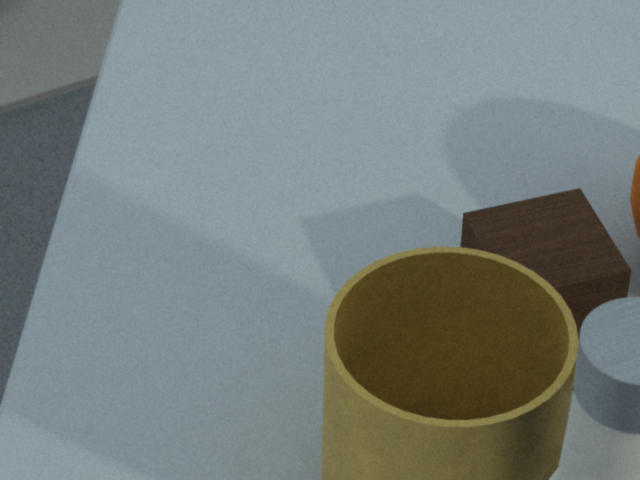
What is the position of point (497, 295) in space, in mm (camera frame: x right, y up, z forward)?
(62, -19, 775)

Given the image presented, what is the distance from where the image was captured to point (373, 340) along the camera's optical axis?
78.5cm

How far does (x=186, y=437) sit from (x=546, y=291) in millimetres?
152

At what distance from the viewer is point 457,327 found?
791 mm

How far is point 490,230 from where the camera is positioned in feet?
2.728

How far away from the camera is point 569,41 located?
996 millimetres

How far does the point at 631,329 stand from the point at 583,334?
12 mm

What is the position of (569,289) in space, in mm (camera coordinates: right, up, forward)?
(92, -18, 813)

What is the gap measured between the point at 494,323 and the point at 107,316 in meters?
0.165

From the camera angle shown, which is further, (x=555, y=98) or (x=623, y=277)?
(x=555, y=98)

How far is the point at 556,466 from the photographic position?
2.477 feet

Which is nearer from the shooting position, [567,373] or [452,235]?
[567,373]

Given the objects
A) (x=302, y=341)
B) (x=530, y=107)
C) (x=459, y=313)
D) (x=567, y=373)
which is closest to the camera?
(x=567, y=373)

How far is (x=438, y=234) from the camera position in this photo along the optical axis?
0.901 metres

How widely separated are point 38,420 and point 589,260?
0.700 feet

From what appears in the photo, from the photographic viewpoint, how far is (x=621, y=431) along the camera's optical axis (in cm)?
53.4

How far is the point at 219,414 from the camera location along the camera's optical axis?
32.51 inches

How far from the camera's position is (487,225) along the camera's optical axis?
834 mm

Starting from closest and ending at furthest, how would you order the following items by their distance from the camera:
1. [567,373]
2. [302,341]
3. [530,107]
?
[567,373], [302,341], [530,107]

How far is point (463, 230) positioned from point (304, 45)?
0.181m

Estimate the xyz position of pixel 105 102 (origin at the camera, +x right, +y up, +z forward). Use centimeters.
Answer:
(-9.3, 6.0, 95.9)
